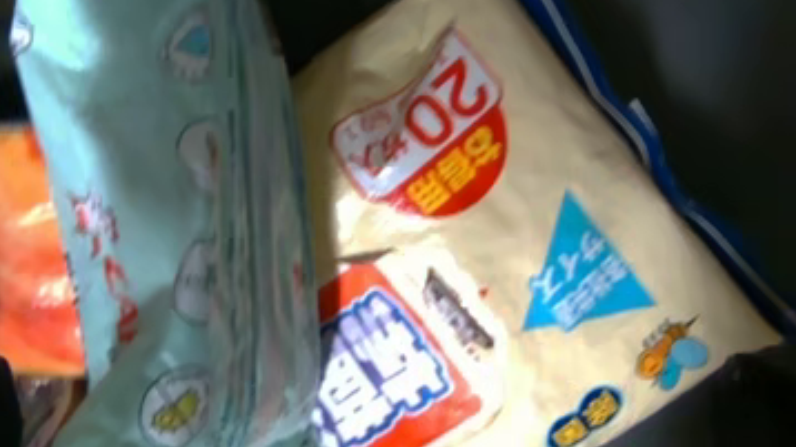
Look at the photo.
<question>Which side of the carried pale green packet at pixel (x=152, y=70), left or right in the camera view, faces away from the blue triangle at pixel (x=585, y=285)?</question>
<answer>Left</answer>
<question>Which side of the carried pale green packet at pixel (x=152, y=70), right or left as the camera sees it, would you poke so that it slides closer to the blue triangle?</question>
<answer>Left</answer>
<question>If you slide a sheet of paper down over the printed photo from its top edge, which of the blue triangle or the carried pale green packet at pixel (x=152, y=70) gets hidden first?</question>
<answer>The carried pale green packet</answer>
